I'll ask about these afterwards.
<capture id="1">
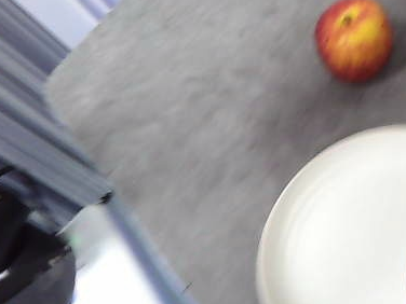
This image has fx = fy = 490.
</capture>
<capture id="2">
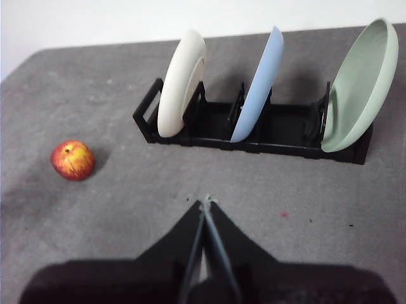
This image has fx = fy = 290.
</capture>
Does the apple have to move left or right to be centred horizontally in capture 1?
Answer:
Left
